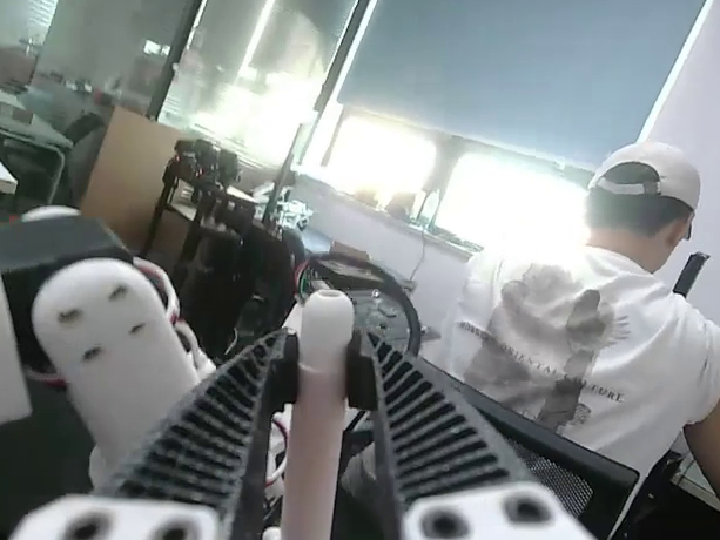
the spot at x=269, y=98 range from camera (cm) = 287
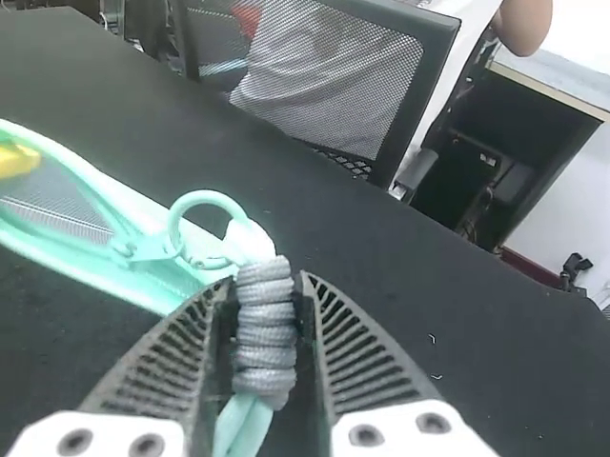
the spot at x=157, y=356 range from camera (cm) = 9
